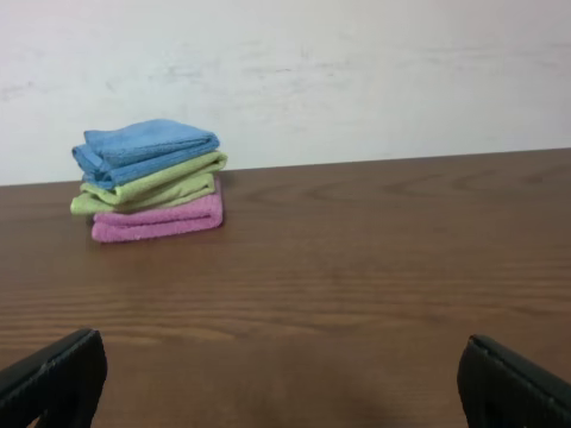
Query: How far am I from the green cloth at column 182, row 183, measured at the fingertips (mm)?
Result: 413 mm.
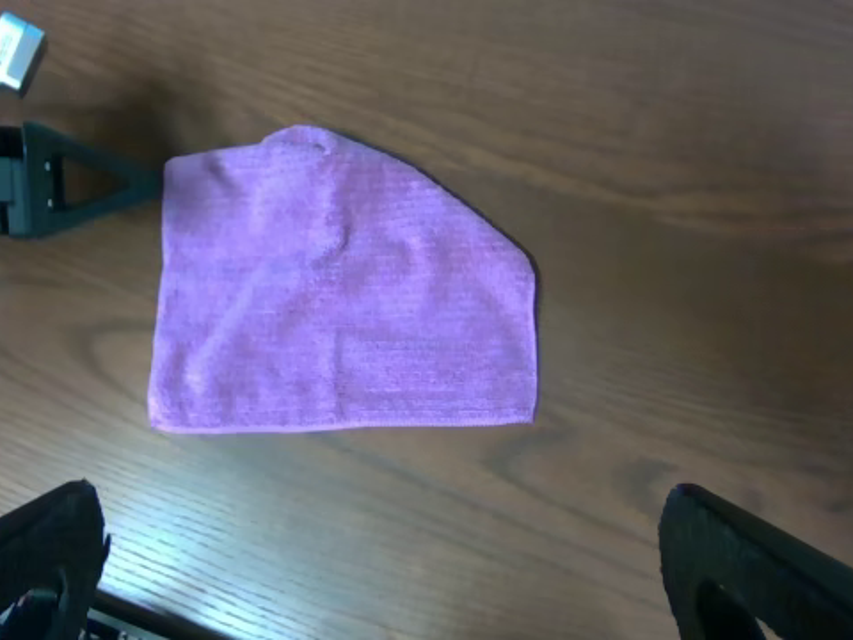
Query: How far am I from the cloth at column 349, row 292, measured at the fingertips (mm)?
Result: 349 mm.
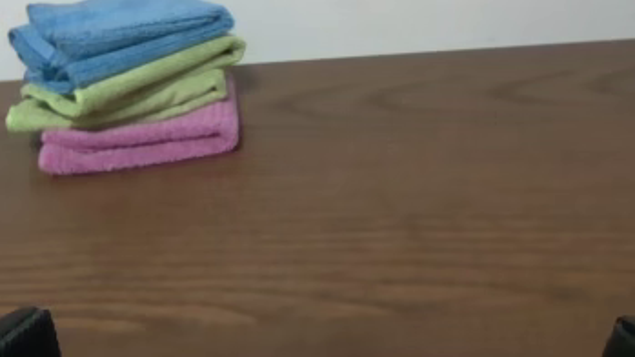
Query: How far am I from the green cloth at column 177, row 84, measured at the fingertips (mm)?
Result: 413 mm.
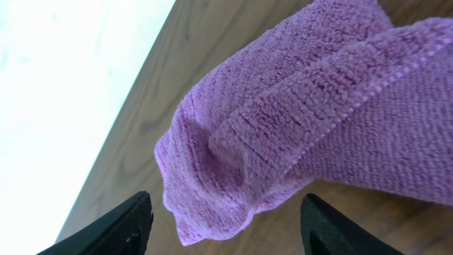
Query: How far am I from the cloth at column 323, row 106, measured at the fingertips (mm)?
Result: 57 mm.
